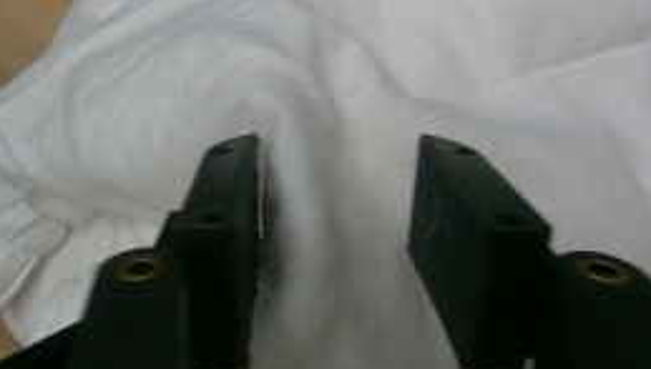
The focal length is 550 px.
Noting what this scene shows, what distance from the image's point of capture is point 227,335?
0.077 m

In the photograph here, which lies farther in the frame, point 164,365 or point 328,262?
point 328,262

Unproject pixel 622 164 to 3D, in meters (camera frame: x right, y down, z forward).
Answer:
(0.068, -0.005, 0.131)

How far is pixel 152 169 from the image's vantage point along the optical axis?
12.4cm

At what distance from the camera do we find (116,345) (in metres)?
0.055

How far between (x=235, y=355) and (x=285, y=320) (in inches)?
0.94

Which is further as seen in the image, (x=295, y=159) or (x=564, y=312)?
(x=295, y=159)

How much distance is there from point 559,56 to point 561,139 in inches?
0.94

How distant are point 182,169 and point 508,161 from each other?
73 millimetres

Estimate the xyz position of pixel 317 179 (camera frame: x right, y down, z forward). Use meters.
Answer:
(-0.002, -0.001, 0.108)

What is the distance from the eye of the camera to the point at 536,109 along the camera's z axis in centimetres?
13.6

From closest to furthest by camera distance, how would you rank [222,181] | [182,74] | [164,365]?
[164,365] < [222,181] < [182,74]

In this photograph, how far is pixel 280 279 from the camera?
10.2 cm

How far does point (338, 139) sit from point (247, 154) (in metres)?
0.031

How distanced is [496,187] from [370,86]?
2.01 inches

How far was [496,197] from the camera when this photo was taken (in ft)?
0.264

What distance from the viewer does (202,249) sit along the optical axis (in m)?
0.073

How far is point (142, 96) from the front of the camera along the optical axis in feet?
0.411

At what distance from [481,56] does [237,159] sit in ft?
0.257

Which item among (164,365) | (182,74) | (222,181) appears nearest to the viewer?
(164,365)

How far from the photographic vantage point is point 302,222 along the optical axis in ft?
0.338

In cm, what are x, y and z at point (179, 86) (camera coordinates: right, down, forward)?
(-3.4, -2.3, 12.2)

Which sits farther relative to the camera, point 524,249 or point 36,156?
point 36,156
